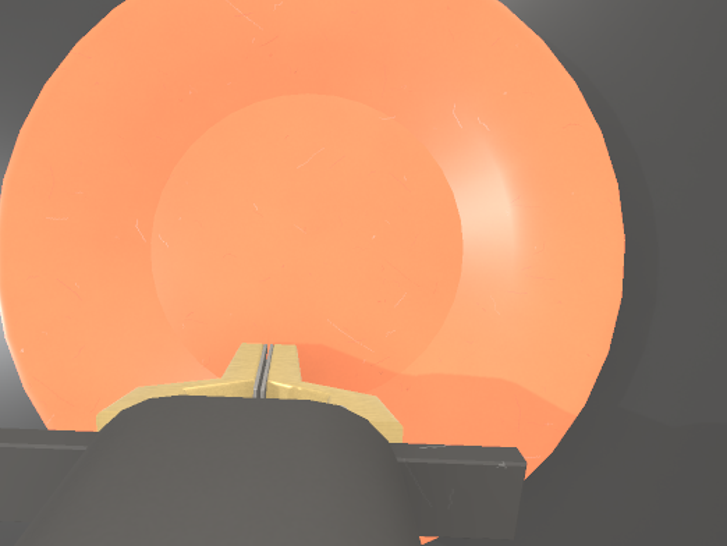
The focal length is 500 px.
> The plate at x=315, y=199 — depth? I need it in cm.
It's 15.6cm away.
> Depth estimate for the spot at pixel x=48, y=156, please. I need it in cm.
About 13.6cm.
> Would you say the spot at pixel x=554, y=490 sits under 30cm away from the camera? Answer yes or no.
yes
> 20cm: is the spot at pixel x=24, y=131 farther than that from the camera? Answer yes or no.
no
> Is the spot at pixel x=695, y=276 at less than 35cm from the camera? Answer yes or no.
yes
> Less than 40cm between the lens and the spot at pixel x=362, y=126? Answer yes or no.
yes
> Looking at this photo, what's the depth of the spot at pixel x=178, y=316? I need it in cm.
Maybe 15.0cm.
> how far between the plate at x=315, y=199 and the spot at pixel x=362, y=126
I need it in cm.
Approximately 2.8cm.
